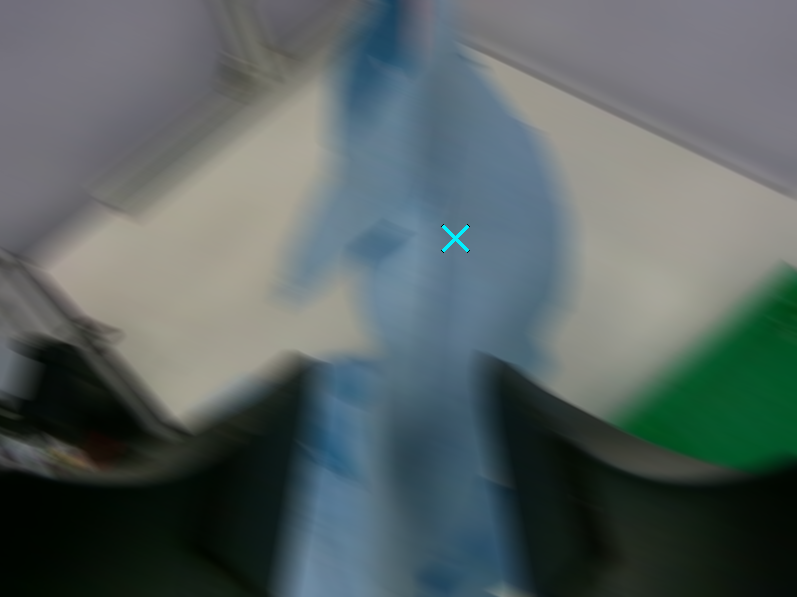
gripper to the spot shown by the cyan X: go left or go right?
right
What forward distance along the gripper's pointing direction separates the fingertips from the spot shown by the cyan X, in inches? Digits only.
2.3
